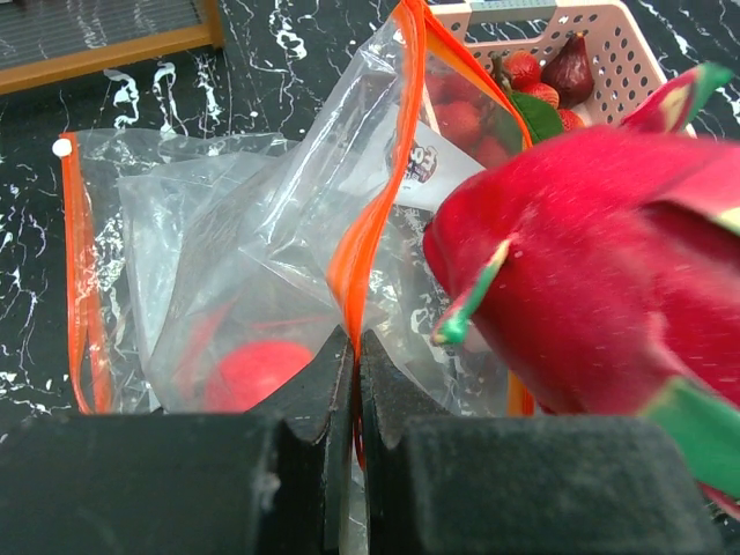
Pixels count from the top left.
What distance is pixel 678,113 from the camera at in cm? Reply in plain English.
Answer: Seen from the camera, pixel 678,113 lies at a depth of 13 centimeters.
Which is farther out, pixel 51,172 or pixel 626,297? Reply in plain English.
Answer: In this photo, of pixel 51,172 and pixel 626,297, the more distant one is pixel 51,172.
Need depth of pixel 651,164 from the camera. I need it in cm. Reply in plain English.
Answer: The depth of pixel 651,164 is 11 centimeters.
